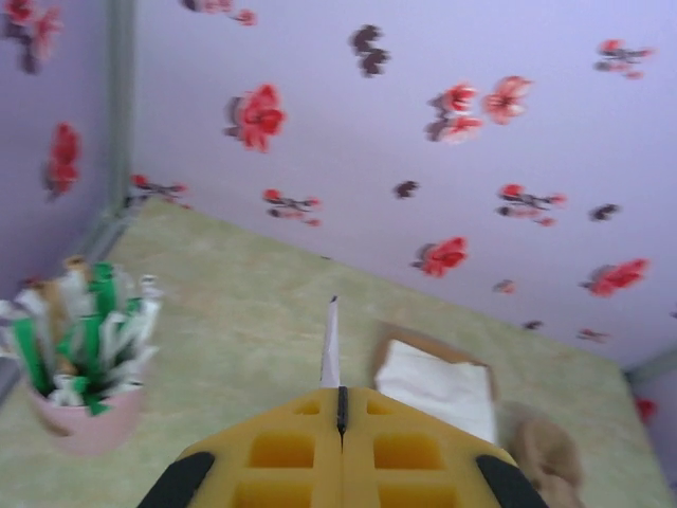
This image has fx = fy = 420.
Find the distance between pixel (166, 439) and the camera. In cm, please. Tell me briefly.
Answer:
It's about 53.0 centimetres away.
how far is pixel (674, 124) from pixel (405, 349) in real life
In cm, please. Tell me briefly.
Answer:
~51.8 centimetres
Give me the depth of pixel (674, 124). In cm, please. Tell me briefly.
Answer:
57.6 centimetres.
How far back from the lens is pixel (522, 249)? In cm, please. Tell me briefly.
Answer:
Close to 76.9 centimetres.
